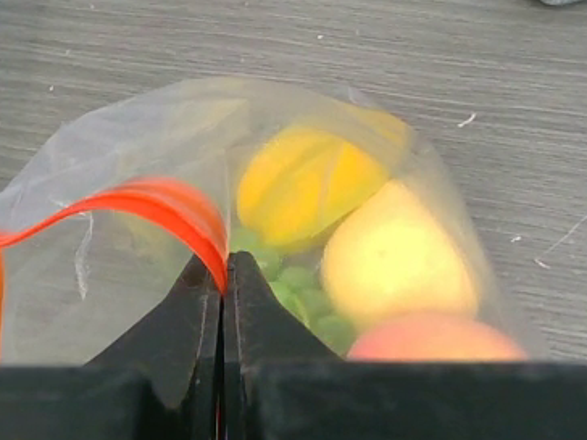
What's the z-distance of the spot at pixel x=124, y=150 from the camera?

36.9 centimetres.

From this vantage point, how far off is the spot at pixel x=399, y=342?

25.7 centimetres.

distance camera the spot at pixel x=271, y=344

9.0 centimetres.

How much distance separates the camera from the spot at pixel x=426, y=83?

38.0 centimetres.

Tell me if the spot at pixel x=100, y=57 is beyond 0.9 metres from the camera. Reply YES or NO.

NO.

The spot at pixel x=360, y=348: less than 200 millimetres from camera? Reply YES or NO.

NO.

